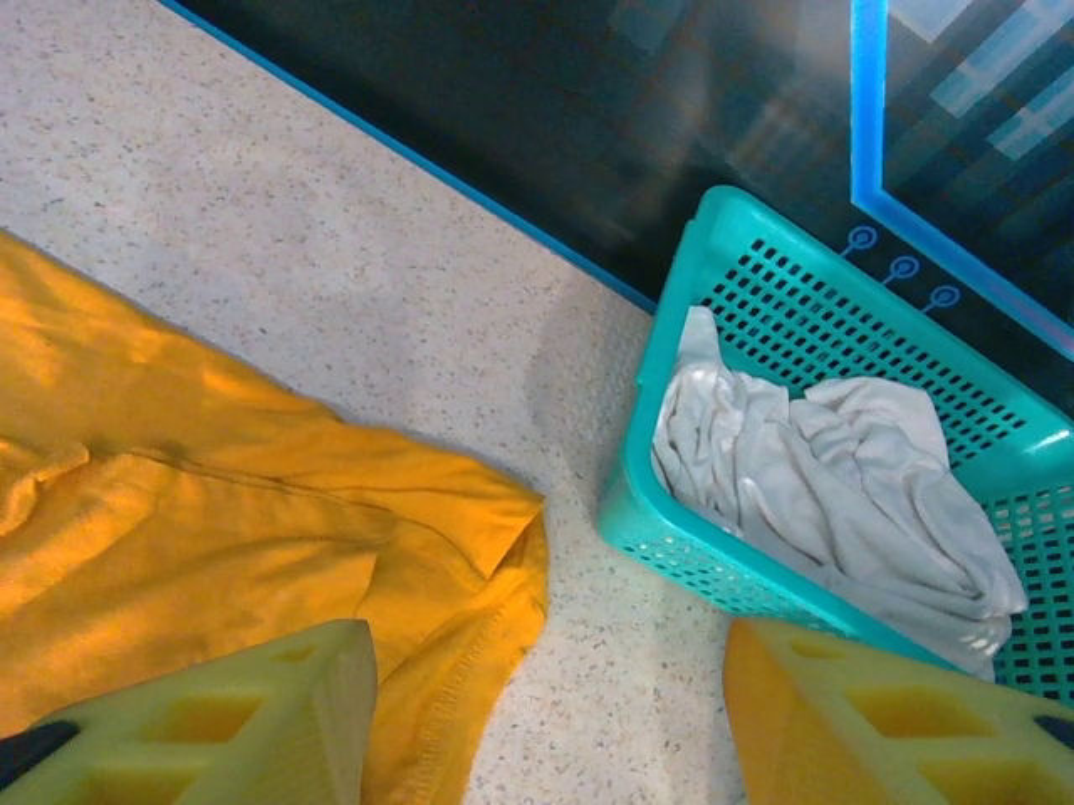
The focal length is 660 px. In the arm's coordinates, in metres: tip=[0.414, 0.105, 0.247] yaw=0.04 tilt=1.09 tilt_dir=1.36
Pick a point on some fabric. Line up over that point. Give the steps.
Fabric: at (195, 515)
Where the gripper would land: (308, 769)
Error right in the image ~ -0.068 m
Error up in the image ~ 0.098 m
Image right, in the arm's axes = (cos(yaw), sin(yaw)) = (cos(0.04), sin(0.04)) = (0.999, 0.040)
Image up, in the arm's axes = (-sin(yaw), cos(yaw)) = (-0.040, 0.999)
Move = error right * image right + error up * image up = -0.068 * (0.999, 0.040) + 0.098 * (-0.040, 0.999) = (-0.072, 0.095) m
New position = tip + move = (0.414, 0.105) + (-0.072, 0.095) = (0.342, 0.200) m
Length of the move = sqrt((-0.072)**2 + 0.095**2) = 0.119 m
Lined up before the move (within 0.02 m)? 0.119 >= 0.02, so no
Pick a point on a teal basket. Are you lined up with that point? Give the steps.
Teal basket: at (802, 319)
Where the gripper would land: (308, 769)
Error right in the image ~ 0.284 m
Error up in the image ~ 0.292 m
Image right, in the arm's axes = (cos(yaw), sin(yaw)) = (cos(0.04), sin(0.04)) = (0.999, 0.040)
Image up, in the arm's axes = (-sin(yaw), cos(yaw)) = (-0.040, 0.999)
Move = error right * image right + error up * image up = 0.284 * (0.999, 0.040) + 0.292 * (-0.040, 0.999) = (0.272, 0.303) m
New position = tip + move = (0.414, 0.105) + (0.272, 0.303) = (0.686, 0.408) m
Length of the move = sqrt(0.272**2 + 0.303**2) = 0.407 m
Lined up (within 0.02 m)? 0.407 >= 0.02, so no
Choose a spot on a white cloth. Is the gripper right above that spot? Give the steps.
White cloth: at (833, 478)
Where the gripper would land: (308, 769)
Error right in the image ~ 0.300 m
Error up in the image ~ 0.178 m
Image right, in the arm's axes = (cos(yaw), sin(yaw)) = (cos(0.04), sin(0.04)) = (0.999, 0.040)
Image up, in the arm's axes = (-sin(yaw), cos(yaw)) = (-0.040, 0.999)
Move = error right * image right + error up * image up = 0.300 * (0.999, 0.040) + 0.178 * (-0.040, 0.999) = (0.293, 0.190) m
New position = tip + move = (0.414, 0.105) + (0.293, 0.190) = (0.707, 0.295) m
Length of the move = sqrt(0.293**2 + 0.190**2) = 0.349 m
Lined up (within 0.02 m)? 0.349 >= 0.02, so no
